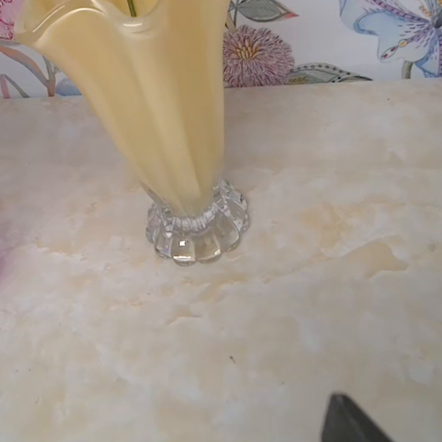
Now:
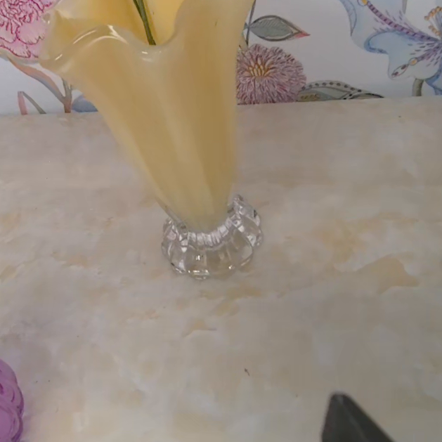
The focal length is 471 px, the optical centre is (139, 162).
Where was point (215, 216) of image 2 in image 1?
[200, 200]
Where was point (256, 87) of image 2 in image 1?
[243, 70]
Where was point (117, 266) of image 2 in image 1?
[101, 252]
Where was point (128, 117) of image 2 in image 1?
[109, 95]
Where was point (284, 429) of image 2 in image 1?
[269, 417]
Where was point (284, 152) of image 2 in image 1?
[271, 136]
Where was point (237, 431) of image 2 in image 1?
[222, 420]
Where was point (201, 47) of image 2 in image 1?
[185, 20]
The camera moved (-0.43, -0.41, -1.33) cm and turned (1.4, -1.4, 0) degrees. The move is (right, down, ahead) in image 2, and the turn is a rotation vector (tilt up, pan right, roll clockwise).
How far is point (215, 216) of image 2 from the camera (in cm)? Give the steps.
Same point in image 1: (200, 200)
Lens distortion: small
With the camera's turn undone = (200, 200) rotated by (-1.4, 1.4, 0) degrees = (212, 212)
Shift in y = 212 − 216 = -4 px, too small to triangulate
Depth by eye ≈ 38.3 cm
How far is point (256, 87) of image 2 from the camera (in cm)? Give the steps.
Same point in image 1: (243, 70)
Lens distortion: small, but non-square pixels can throw off triangulation
Depth by eye ≈ 55.5 cm
